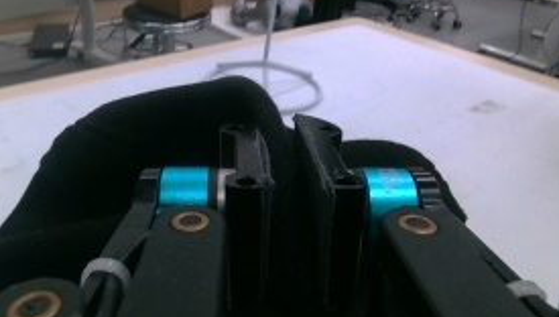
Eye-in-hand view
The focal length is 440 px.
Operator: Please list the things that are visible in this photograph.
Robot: The photograph shows a robotic gripper, a black fabric item, a white table, a cable, a stool and a cardboard box.
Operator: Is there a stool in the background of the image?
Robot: Yes, a stool is visible in the background beyond the table.
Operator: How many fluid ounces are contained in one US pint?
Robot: One US pint contains 16 US fluid ounces.
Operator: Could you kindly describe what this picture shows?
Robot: The picture shows a black gripper with bright blue cylindrical parts in front of a black fabric item on a white table, with a room containing furniture beyond it.
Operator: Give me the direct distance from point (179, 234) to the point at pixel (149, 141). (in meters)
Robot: approx 0.07 m
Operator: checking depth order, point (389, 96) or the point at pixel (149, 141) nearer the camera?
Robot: That's the point at pixel (149, 141).
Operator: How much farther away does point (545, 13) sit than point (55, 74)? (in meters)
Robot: Point (545, 13) is farther by 2.05 m.
